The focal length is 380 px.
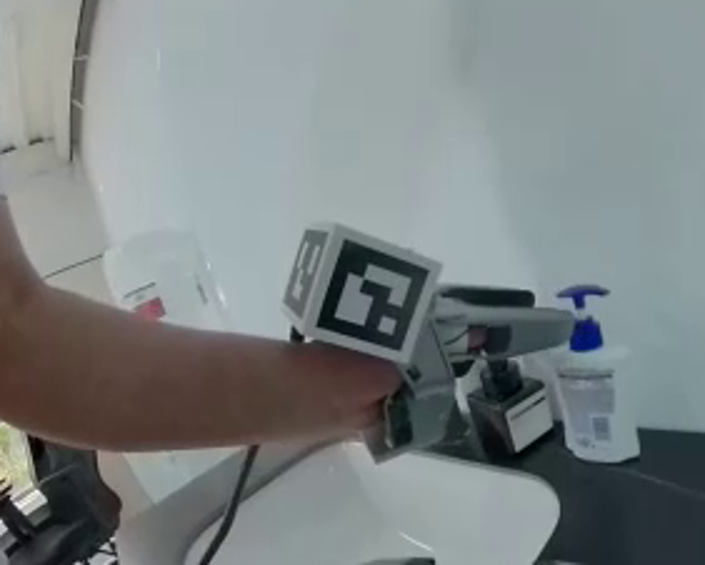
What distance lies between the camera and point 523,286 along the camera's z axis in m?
0.39

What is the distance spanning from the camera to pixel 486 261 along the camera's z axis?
0.42 m

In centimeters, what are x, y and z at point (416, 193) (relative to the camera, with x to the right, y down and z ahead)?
(7.5, -11.2, 47.7)

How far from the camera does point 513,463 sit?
0.33 meters

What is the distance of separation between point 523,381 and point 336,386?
0.741 feet

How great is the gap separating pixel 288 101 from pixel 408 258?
0.52 metres

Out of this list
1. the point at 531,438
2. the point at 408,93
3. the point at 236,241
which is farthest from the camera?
the point at 236,241

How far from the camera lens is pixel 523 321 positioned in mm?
252

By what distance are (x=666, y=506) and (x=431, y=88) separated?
0.48 m

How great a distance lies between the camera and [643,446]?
0.824ft

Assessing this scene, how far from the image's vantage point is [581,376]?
27.3cm

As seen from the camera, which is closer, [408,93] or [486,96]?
[486,96]

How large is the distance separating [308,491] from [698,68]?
0.68 meters

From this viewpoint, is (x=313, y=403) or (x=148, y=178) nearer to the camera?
(x=313, y=403)

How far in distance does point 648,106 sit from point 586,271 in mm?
164

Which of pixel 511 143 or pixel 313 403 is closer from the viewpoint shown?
pixel 313 403

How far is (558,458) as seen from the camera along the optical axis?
299 mm

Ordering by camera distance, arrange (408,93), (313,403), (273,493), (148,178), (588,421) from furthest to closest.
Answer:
(148,178) → (273,493) → (408,93) → (588,421) → (313,403)

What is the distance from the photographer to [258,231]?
82.6 cm

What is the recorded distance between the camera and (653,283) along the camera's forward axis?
272 millimetres

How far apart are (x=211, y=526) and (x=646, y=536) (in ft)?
1.70

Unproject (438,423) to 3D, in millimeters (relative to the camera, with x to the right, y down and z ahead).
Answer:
(60, 104, 262)

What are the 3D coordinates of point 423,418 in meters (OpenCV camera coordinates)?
(0.048, 0.097, 0.257)
